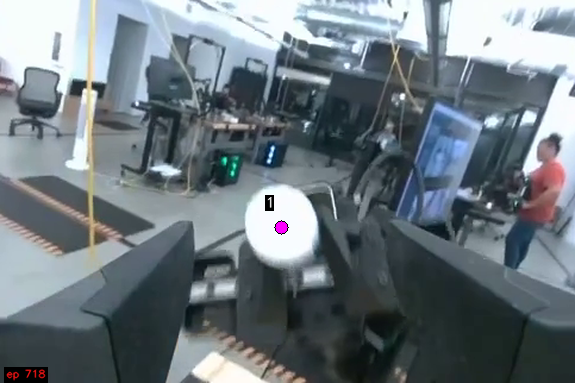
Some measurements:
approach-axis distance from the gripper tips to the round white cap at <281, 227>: 2.6 cm
